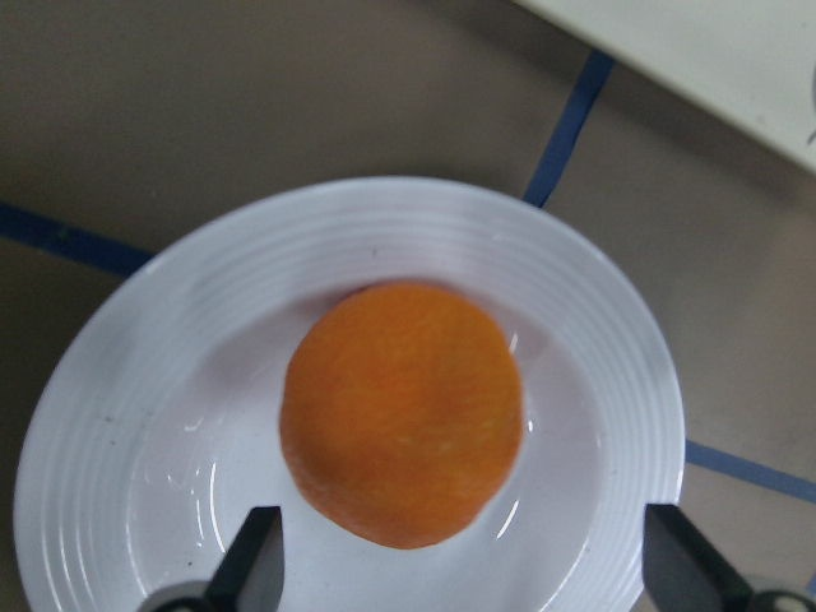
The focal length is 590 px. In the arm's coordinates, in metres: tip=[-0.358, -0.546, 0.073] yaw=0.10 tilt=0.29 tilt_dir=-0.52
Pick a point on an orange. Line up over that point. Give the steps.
Orange: pixel (400, 411)
Going straight down, the gripper lands at: (438, 484)
Error right in the picture: about -0.010 m
Error up in the picture: about 0.023 m
Picture right, in the arm's axes = (cos(yaw), sin(yaw)) = (cos(0.10), sin(0.10)) = (0.995, 0.100)
Picture up, in the arm's axes = (-sin(yaw), cos(yaw)) = (-0.100, 0.995)
Move = error right * picture right + error up * picture up = -0.010 * (0.995, 0.100) + 0.023 * (-0.100, 0.995) = (-0.012, 0.022) m
Target = tip + move = (-0.358, -0.546) + (-0.012, 0.022) = (-0.370, -0.524) m
Distance to move = sqrt((-0.012)^2 + 0.022^2) = 0.025 m
Lined up to begin with (within 0.02 m)? 0.025 >= 0.02, so no
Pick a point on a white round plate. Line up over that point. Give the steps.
White round plate: pixel (151, 451)
Going straight down, the gripper lands at: (438, 484)
Error right in the picture: about -0.085 m
Error up in the picture: about 0.005 m
Picture right, in the arm's axes = (cos(yaw), sin(yaw)) = (cos(0.10), sin(0.10)) = (0.995, 0.100)
Picture up, in the arm's axes = (-sin(yaw), cos(yaw)) = (-0.100, 0.995)
Move = error right * picture right + error up * picture up = -0.085 * (0.995, 0.100) + 0.005 * (-0.100, 0.995) = (-0.085, -0.004) m
Target = tip + move = (-0.358, -0.546) + (-0.085, -0.004) = (-0.443, -0.550) m
Distance to move = sqrt((-0.085)^2 + (-0.004)^2) = 0.085 m
Lined up to begin with (within 0.02 m)? 0.085 >= 0.02, so no
